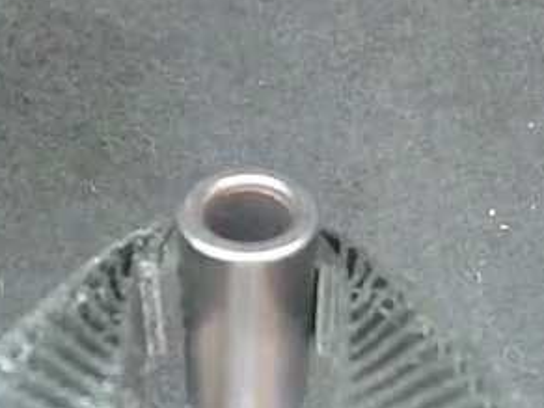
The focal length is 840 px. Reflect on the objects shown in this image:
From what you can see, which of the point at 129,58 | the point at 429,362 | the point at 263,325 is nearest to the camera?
the point at 429,362

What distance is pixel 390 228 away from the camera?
0.18m

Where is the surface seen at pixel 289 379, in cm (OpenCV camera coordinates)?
(0.3, 2.6, 12.9)

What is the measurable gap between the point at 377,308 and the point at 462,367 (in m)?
0.01

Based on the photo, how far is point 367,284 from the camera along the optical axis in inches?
4.56

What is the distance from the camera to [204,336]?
0.12 m

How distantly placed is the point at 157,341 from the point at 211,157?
0.222ft

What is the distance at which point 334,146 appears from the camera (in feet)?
0.57

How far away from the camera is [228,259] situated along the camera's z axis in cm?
11.3

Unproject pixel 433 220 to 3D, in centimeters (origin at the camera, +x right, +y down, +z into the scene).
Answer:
(3.4, 0.3, 17.9)

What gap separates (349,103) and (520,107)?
0.04 m

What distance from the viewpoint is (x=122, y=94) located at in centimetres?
17.2

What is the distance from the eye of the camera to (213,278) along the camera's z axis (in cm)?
11.6

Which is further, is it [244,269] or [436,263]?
[436,263]

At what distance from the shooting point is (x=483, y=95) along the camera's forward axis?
6.79 inches

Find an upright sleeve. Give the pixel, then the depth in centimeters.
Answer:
(243, 317), 11.9 centimeters

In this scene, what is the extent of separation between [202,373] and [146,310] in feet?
0.07

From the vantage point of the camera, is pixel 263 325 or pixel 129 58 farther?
pixel 129 58
